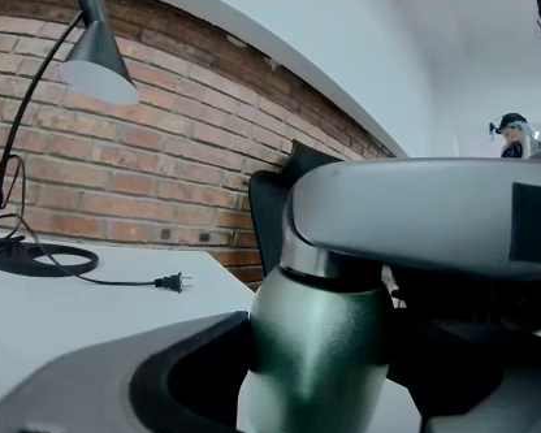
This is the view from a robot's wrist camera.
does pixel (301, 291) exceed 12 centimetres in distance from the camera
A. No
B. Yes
A. No
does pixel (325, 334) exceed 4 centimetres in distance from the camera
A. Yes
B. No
A. Yes
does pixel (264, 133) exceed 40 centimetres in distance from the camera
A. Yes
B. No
A. Yes
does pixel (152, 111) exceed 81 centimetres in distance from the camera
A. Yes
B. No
B. No
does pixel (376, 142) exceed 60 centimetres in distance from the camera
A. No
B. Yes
B. Yes
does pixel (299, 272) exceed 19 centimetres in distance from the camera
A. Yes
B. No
B. No
